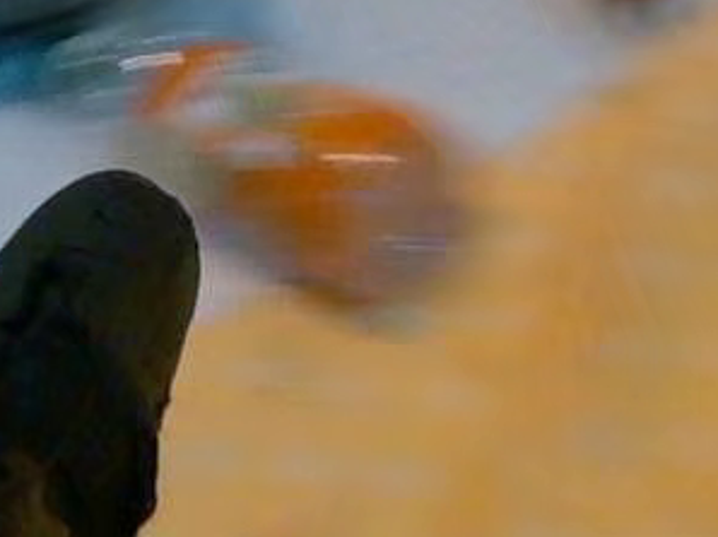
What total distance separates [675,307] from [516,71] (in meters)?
0.149

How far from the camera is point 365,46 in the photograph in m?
0.358

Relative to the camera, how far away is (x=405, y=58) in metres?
0.351

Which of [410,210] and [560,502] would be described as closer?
[560,502]

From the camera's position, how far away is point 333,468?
8.38 inches

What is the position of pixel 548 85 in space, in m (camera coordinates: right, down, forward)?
(0.066, -0.064, 0.331)

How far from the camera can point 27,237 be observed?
8.3 centimetres

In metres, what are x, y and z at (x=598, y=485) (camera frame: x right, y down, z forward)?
(0.047, 0.042, 0.193)

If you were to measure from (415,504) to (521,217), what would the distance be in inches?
3.17

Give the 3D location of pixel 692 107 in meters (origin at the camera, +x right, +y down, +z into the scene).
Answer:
(0.091, -0.043, 0.253)

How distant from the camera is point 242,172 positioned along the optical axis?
271mm

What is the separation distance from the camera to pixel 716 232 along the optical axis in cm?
22.4

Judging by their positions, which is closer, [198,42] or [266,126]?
[266,126]

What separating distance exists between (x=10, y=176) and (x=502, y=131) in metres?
0.158

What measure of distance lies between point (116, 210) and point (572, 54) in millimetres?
283

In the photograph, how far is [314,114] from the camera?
0.272m

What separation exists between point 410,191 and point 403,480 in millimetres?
81

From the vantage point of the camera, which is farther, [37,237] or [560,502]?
[560,502]

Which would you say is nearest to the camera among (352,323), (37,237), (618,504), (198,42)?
(37,237)

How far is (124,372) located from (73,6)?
31.3 cm

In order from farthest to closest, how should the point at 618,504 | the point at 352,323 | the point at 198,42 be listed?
1. the point at 198,42
2. the point at 352,323
3. the point at 618,504

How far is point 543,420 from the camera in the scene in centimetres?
20.8

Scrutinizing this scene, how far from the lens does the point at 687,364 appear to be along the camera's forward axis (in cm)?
20.5
